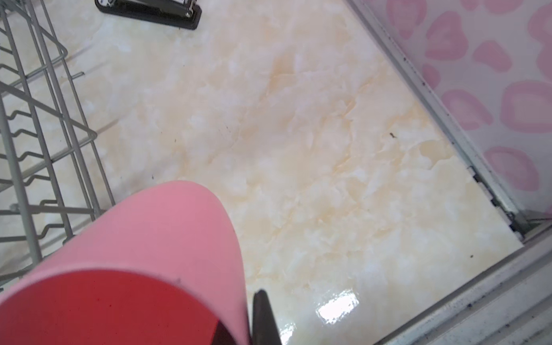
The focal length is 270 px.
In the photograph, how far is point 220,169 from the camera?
31.2cm

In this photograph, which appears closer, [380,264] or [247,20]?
[380,264]

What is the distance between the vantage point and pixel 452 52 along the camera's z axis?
13.42 inches

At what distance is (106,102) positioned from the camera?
0.317 meters

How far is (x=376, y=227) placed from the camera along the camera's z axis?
0.311 metres

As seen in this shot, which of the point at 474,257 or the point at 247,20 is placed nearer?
the point at 474,257

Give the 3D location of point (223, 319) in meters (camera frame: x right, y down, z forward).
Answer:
(-0.014, 0.034, 0.067)

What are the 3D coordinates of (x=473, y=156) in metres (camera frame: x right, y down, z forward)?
(0.249, -0.021, 0.374)

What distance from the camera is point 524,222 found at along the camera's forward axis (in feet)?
1.180

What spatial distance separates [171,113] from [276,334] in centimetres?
29.7

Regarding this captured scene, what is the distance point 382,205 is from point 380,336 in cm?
12.4

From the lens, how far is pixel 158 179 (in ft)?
1.002

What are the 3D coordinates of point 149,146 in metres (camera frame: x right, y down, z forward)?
(-0.156, -0.030, 0.311)

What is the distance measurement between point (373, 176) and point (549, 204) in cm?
19.5

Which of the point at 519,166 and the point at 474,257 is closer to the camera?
the point at 474,257

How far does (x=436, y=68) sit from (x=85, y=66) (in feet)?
1.528

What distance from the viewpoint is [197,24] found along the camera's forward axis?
33.8 cm

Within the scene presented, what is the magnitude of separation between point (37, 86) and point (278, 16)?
1.101 ft

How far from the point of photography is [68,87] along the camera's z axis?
0.317 meters

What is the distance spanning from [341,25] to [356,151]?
15.7cm

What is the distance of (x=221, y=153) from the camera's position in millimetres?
315
